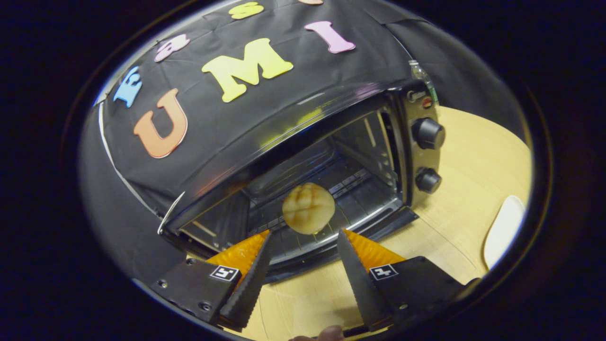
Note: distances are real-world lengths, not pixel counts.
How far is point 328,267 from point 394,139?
21.5 centimetres

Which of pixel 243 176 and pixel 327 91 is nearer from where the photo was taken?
pixel 243 176

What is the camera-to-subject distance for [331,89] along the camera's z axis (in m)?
0.551

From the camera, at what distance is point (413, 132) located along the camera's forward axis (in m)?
0.113

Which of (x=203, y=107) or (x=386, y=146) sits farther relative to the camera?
(x=203, y=107)

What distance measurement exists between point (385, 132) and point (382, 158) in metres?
0.051

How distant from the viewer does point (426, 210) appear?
0.577ft

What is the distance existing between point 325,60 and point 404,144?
2.150 ft

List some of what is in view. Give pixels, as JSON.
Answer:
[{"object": "oven", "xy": [303, 156]}, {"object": "bun", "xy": [308, 215]}]

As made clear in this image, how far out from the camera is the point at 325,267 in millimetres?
188

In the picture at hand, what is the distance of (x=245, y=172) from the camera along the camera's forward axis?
10.3cm

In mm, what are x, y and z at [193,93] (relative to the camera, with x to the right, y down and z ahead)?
(-469, -391, 417)

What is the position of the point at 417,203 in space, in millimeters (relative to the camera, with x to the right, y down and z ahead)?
(179, 53, 185)

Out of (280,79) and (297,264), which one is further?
(280,79)

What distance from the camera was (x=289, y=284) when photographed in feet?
0.591

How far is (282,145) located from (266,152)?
0.039 feet

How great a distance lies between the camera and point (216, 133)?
1.704 feet

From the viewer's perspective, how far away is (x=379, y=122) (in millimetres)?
131
